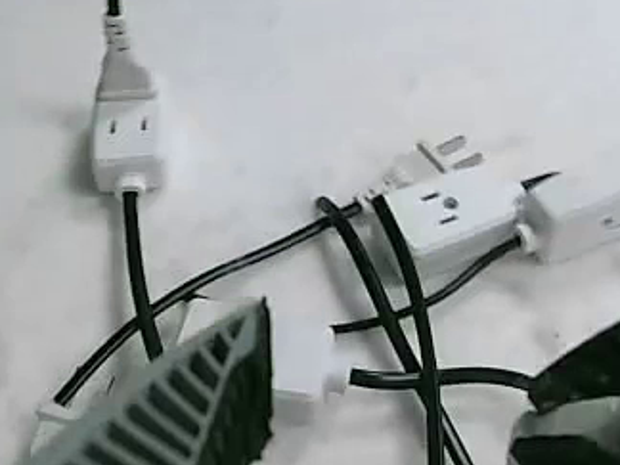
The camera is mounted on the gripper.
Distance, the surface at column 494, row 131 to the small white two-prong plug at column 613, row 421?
8.8 inches.
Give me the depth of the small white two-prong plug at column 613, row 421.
5.9 inches.
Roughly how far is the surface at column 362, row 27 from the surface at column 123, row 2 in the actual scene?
4.6 inches.
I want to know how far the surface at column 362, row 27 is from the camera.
15.9 inches.
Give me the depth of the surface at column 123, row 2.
16.3 inches.
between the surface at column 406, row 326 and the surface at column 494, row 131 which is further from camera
The surface at column 494, row 131.
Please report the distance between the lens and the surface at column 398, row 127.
14.2 inches.
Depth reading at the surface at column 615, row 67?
15.1 inches.
